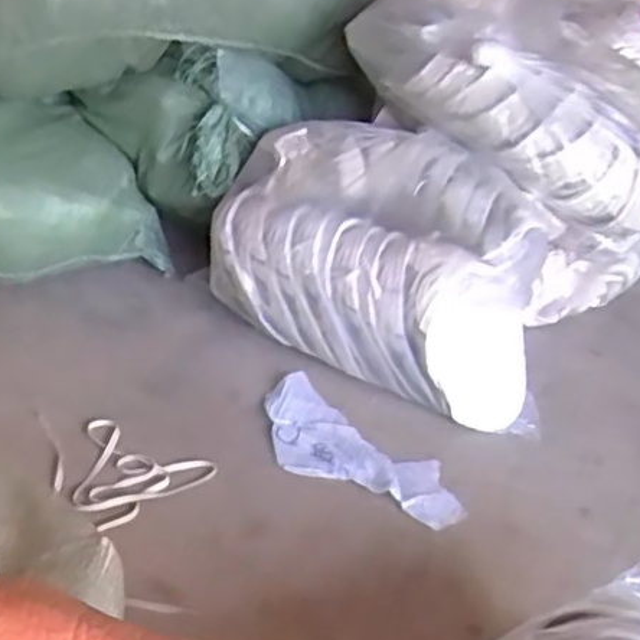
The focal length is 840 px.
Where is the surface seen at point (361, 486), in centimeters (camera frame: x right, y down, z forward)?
(4.7, 18.8, 93.8)

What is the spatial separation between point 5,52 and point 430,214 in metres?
0.66

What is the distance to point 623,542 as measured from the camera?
0.88 metres

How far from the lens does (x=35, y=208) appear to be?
3.932 ft

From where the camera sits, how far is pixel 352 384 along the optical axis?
109.8 cm

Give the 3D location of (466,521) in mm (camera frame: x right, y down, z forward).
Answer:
(159, 218, 897)

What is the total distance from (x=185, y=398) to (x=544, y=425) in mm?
457

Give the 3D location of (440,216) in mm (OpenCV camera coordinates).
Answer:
(145, -123, 1009)

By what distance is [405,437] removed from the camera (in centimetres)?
103.8

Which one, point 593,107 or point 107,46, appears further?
point 107,46

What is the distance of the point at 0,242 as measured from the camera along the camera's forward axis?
46.04 inches

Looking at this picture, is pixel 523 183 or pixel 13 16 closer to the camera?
pixel 523 183

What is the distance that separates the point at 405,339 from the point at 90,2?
69.1 cm

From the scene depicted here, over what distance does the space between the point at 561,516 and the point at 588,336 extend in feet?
1.30

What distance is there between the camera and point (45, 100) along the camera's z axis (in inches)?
56.57

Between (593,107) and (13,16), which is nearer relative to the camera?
(593,107)

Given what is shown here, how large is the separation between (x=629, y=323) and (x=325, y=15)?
68.6 centimetres

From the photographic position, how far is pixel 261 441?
3.333 feet

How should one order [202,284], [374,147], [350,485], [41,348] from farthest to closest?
[202,284] → [41,348] → [374,147] → [350,485]

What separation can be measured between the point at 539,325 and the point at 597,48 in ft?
1.27

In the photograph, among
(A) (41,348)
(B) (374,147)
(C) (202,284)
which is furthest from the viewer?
(C) (202,284)

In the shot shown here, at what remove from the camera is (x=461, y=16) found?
3.310ft

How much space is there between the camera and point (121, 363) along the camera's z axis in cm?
117.9
